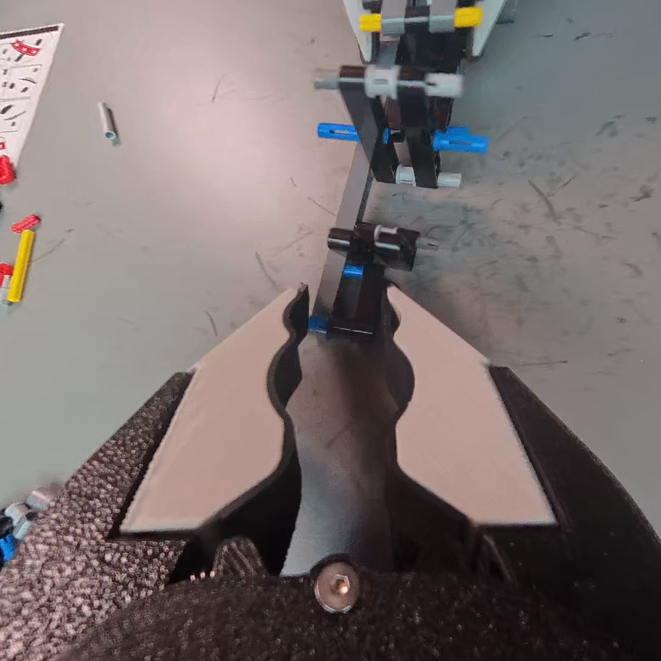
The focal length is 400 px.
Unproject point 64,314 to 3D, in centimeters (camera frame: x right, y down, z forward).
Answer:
(-13.0, -0.8, 20.6)

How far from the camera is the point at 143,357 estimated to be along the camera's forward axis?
185 mm

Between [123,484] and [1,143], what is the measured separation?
283mm

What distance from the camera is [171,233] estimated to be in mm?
196

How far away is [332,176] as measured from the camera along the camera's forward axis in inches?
6.87

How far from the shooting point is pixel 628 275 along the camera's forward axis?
127mm

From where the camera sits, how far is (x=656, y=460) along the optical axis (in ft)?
0.37

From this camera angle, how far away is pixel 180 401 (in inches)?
3.46

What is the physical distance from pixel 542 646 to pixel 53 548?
0.07 m

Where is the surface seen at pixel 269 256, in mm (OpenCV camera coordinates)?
(-26, -32, 175)

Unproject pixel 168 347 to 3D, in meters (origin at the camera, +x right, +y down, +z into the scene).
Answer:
(-0.071, 0.008, 0.181)

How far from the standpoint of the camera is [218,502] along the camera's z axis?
0.221ft

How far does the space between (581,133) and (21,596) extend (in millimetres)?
194

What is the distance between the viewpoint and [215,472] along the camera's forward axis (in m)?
0.07

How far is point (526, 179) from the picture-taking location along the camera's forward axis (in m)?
0.14
